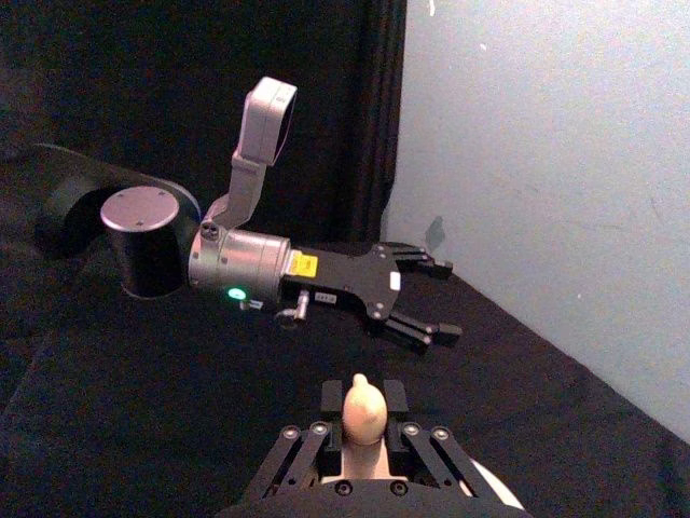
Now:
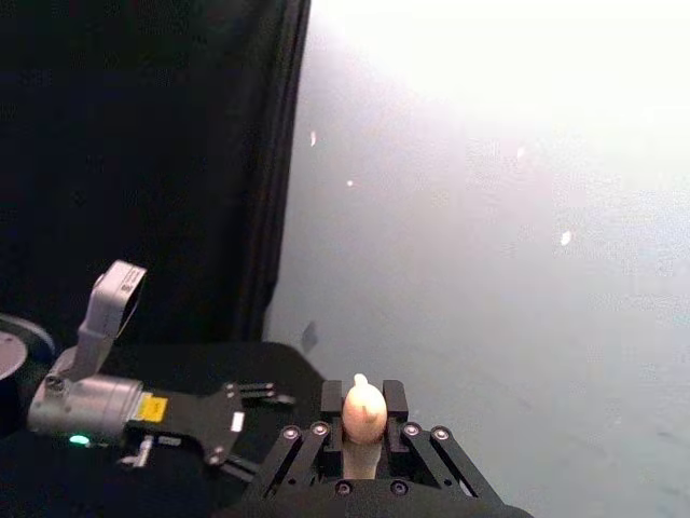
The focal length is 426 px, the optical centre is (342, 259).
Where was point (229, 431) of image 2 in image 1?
[387, 289]
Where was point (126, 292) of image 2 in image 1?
[281, 104]
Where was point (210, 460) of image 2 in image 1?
[373, 314]
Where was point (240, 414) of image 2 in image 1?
[397, 275]
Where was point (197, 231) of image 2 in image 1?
[311, 128]
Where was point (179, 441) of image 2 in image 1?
[335, 299]
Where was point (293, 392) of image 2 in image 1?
[424, 284]
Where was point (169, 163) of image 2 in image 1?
[280, 53]
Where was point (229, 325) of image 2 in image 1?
[346, 227]
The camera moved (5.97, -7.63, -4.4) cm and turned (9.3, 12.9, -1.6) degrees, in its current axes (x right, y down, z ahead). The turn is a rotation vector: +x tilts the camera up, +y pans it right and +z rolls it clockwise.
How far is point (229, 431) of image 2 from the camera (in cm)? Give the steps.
In image 1: (387, 289)
Lens distortion: small
With the camera's turn undone = (387, 289) rotated by (-9.3, -12.9, 1.6) degrees = (289, 360)
Parallax in y = 360 - 431 = -71 px
Pixels from centre = 360 - 259 = 101 px
Depth = (focal length * move down - pixels from centre * move ahead) / parallax = (426 * (-7.63) - 101 * (-4.4)) / (-71) = (-3250.38 - (-444.4)) / (-71) = -2805.98 / (-71) = 39.5 cm
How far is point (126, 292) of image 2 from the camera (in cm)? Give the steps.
In image 1: (281, 104)
Lens distortion: small
With the camera's turn undone = (281, 104) rotated by (-9.3, -12.9, 1.6) degrees = (187, 169)
Parallax in y = 169 - 292 = -123 px
Pixels from centre = 169 - 259 = -90 px
Depth = (focal length * move down - pixels from centre * move ahead) / parallax = (426 * (-7.63) - (-90) * (-4.4)) / (-123) = (-3250.38 - 396) / (-123) = -3646.38 / (-123) = 29.6 cm
